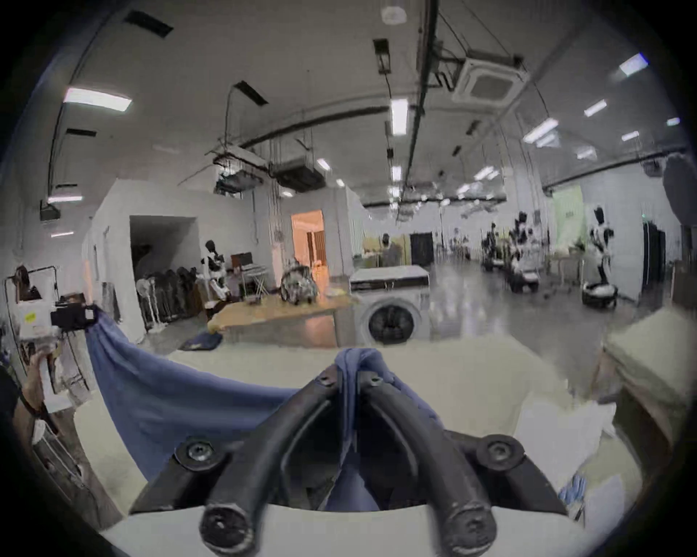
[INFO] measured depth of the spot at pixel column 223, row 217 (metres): 5.04
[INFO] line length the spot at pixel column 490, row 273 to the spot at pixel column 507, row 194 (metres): 2.60
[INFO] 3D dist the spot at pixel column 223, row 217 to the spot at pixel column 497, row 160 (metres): 8.74
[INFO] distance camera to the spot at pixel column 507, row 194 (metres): 4.81
